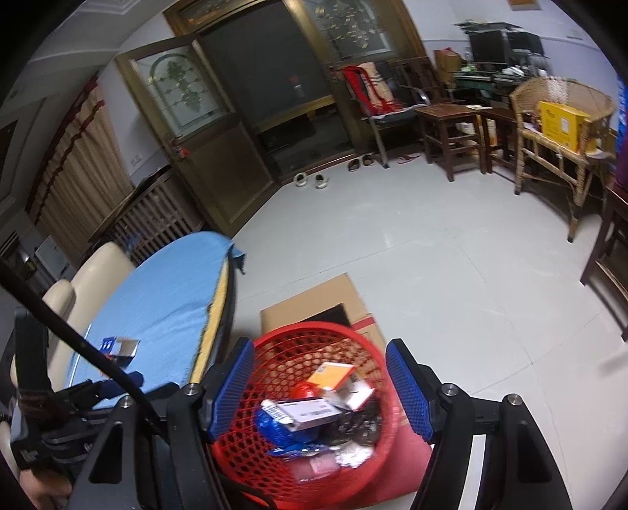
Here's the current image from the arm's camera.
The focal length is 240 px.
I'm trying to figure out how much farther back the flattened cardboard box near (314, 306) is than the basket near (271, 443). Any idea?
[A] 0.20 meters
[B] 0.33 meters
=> [A]
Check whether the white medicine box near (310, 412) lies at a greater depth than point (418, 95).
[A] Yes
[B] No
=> [B]
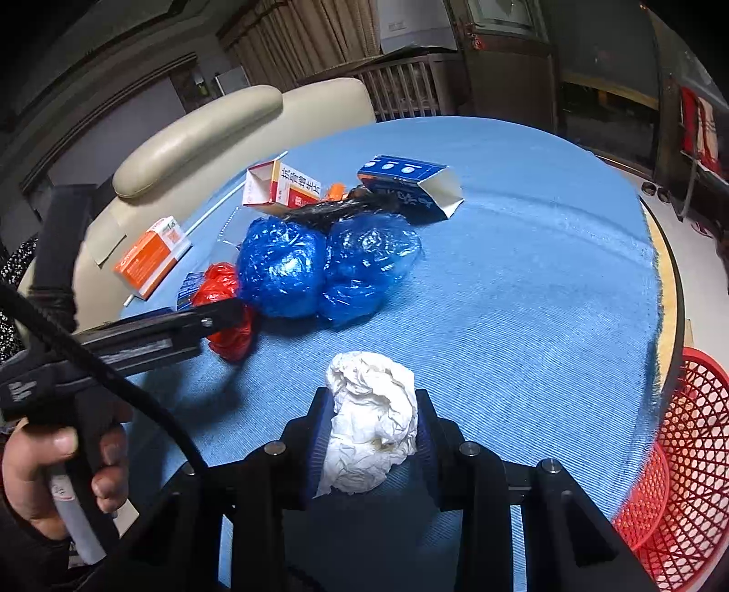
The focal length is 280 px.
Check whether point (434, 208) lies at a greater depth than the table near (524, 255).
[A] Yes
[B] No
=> [A]
